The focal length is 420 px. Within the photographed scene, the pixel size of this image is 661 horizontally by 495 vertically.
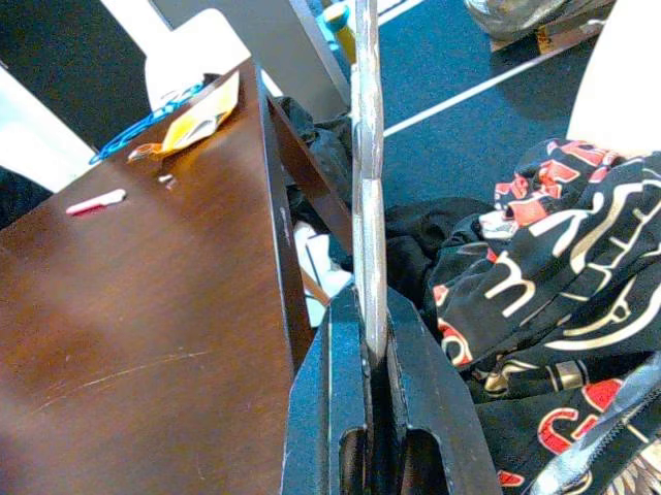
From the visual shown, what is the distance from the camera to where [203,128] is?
0.517 meters

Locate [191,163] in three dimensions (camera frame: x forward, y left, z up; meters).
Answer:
(0.493, 0.162, 0.093)

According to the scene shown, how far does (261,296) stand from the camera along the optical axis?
249 mm

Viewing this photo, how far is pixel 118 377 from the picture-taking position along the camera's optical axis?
0.269 meters

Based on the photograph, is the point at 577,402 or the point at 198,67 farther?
the point at 198,67

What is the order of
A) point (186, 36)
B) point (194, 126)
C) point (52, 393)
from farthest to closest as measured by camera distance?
point (186, 36)
point (194, 126)
point (52, 393)

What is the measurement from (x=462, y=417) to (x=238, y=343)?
181 mm

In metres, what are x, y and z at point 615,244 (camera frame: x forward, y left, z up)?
(0.273, -0.186, -0.002)

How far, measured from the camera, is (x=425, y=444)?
64 mm

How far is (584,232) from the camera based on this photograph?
0.888 ft

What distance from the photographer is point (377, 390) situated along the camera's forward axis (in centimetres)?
7.9

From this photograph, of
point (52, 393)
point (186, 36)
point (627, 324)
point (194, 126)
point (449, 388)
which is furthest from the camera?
point (186, 36)

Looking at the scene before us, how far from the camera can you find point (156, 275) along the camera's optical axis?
0.339 meters

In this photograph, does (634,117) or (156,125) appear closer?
(634,117)

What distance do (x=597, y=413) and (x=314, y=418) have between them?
0.270 m

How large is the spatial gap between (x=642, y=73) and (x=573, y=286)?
0.486 ft

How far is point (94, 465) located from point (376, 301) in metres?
0.228

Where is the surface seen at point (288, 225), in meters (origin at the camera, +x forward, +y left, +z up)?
(0.316, 0.031, 0.013)

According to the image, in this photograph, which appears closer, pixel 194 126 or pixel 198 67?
pixel 194 126

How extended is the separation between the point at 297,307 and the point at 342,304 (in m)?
0.155

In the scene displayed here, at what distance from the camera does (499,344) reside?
0.299 meters

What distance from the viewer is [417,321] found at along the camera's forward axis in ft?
0.287

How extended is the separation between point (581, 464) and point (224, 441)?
0.759 ft
